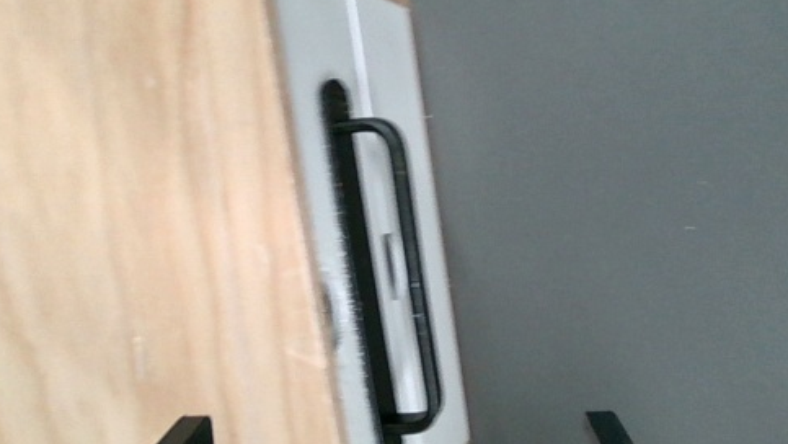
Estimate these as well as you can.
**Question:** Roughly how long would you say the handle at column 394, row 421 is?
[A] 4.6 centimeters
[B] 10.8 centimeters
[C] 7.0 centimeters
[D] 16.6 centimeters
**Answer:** D

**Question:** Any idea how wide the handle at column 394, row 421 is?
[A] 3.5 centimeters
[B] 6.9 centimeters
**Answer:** A

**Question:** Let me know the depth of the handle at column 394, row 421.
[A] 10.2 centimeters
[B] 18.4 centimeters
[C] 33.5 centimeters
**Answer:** C

